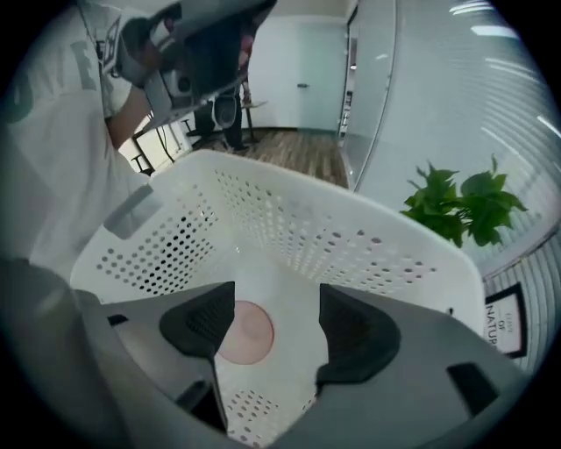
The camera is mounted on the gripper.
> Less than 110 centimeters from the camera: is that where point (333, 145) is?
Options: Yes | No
No
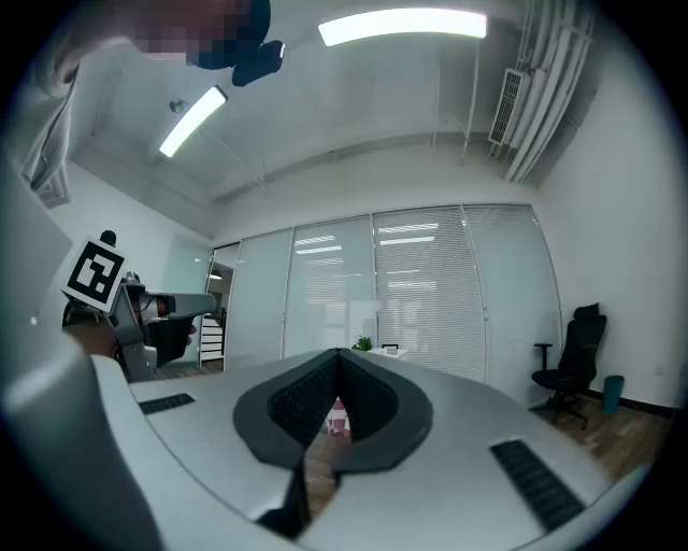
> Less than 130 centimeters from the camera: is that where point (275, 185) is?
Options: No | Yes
No
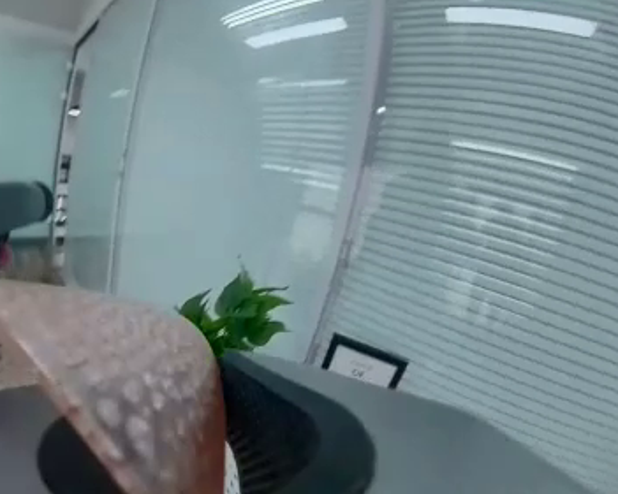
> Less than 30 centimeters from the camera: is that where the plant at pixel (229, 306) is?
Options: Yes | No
No
